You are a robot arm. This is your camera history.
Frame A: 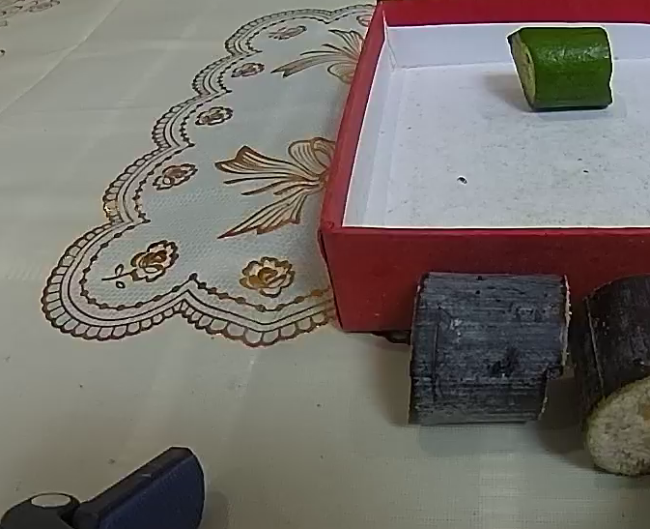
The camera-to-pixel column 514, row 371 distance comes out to 5.8 inches.
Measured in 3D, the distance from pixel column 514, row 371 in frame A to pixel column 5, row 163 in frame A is 10.7 inches.
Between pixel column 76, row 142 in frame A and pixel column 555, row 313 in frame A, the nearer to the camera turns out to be pixel column 555, row 313 in frame A.
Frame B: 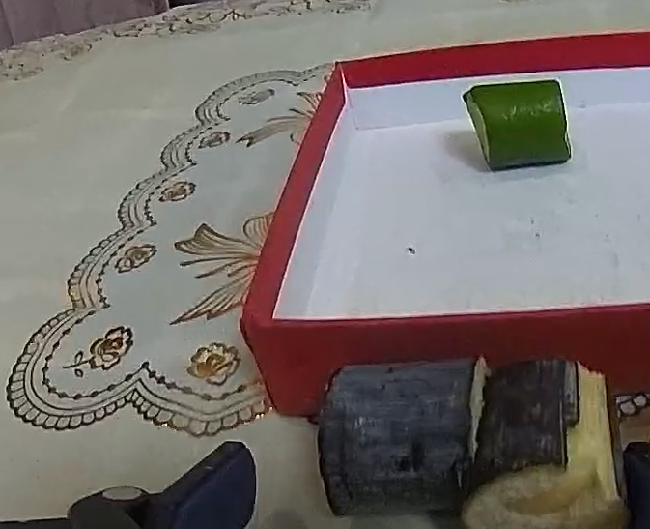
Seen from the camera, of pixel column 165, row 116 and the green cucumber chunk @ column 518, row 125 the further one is pixel column 165, row 116.
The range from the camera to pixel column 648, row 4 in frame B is 17.0 inches.
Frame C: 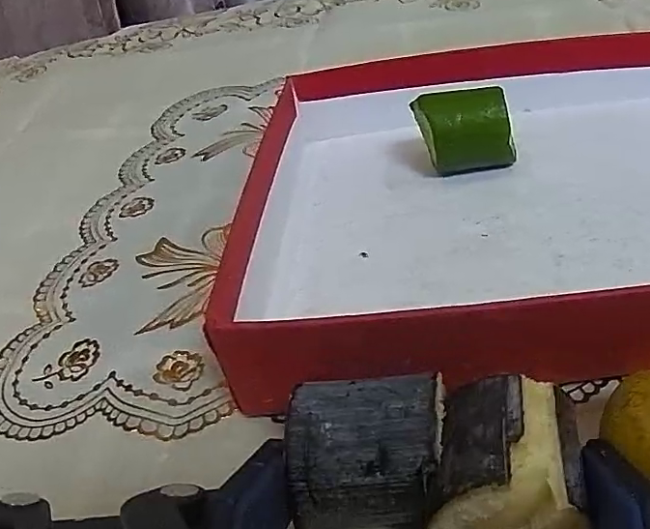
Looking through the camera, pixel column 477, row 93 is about 10.8 inches away.
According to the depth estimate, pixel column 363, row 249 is 10.3 inches from the camera.
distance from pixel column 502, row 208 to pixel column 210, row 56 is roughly 12.0 inches
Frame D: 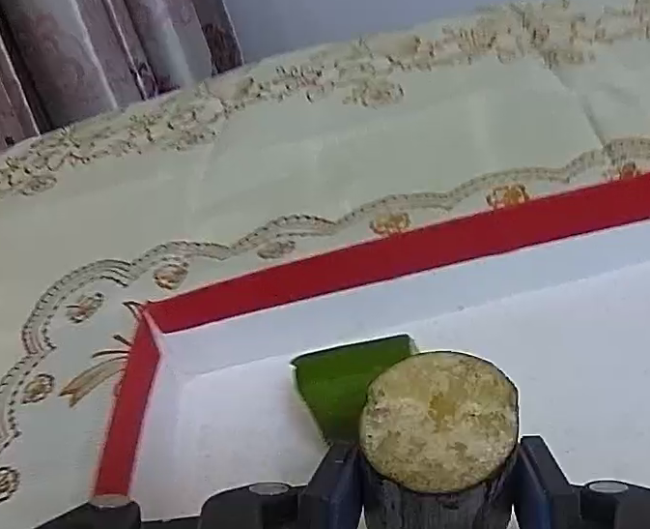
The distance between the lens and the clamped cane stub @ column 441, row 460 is 5.1 inches.
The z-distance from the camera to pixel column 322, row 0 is 46.4 inches.
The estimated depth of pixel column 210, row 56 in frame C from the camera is 19.6 inches.
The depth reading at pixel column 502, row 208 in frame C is 10.4 inches.
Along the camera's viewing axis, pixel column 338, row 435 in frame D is 7.7 inches out.
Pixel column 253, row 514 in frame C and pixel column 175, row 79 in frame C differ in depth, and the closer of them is pixel column 253, row 514 in frame C.
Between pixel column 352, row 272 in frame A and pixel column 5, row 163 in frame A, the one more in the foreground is pixel column 352, row 272 in frame A.
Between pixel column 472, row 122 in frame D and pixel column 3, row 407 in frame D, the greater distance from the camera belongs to pixel column 472, row 122 in frame D.
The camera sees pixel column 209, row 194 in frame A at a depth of 10.6 inches.
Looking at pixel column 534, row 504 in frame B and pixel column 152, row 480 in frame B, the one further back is pixel column 152, row 480 in frame B.
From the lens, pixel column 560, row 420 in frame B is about 5.4 inches away.
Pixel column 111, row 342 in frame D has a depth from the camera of 12.0 inches.
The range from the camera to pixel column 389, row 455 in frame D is 5.2 inches.
